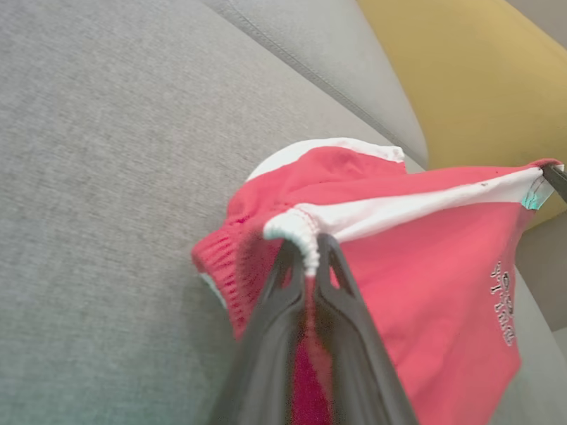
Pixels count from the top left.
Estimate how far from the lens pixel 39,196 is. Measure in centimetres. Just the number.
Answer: 12.0
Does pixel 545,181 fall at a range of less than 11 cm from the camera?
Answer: no
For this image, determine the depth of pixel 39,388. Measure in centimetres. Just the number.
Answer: 9.6
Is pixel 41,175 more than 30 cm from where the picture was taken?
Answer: no
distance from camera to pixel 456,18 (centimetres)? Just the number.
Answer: 90.7
